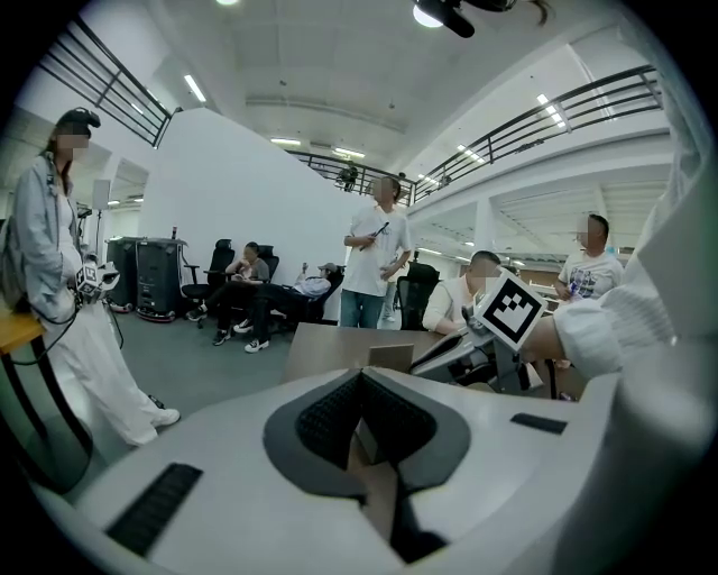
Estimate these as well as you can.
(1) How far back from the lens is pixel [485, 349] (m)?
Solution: Roughly 0.166 m.
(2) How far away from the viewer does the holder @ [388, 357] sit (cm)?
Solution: Around 25.6 cm.
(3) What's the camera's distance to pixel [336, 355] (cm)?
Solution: Pixel [336, 355] sits about 52.2 cm away.
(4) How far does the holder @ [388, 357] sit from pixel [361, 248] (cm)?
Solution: About 117.9 cm apart.
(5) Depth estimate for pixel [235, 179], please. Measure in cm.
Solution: Roughly 194.8 cm.
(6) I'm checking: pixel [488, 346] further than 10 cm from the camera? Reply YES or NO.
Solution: YES
